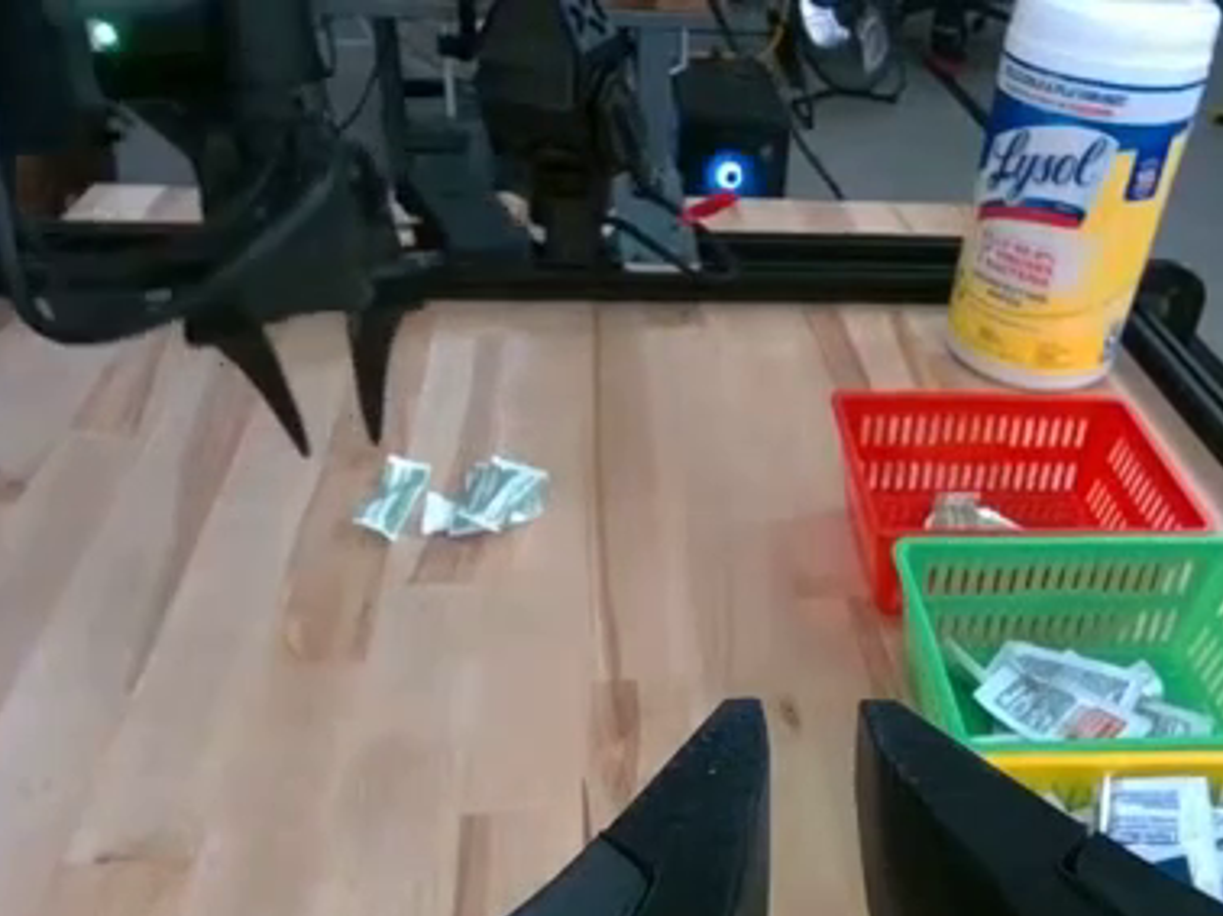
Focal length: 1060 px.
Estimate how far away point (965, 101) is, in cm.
352.5
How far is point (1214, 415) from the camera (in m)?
0.616
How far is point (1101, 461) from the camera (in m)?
0.538
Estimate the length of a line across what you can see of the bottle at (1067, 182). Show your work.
Actual size: about 10.3 cm
Endpoints: (981, 161), (1164, 206)
Apparent size = sqrt((1164 - 981)^2 + (206 - 161)^2) = 188 px
